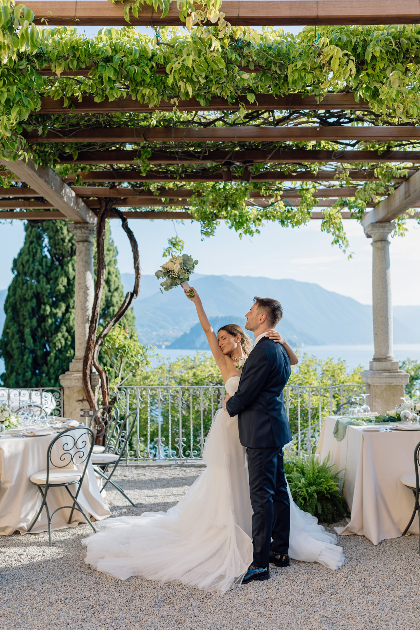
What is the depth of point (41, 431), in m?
4.543
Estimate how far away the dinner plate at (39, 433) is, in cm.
444.1
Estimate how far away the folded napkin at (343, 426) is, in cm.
464.8
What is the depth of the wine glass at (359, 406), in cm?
488.7
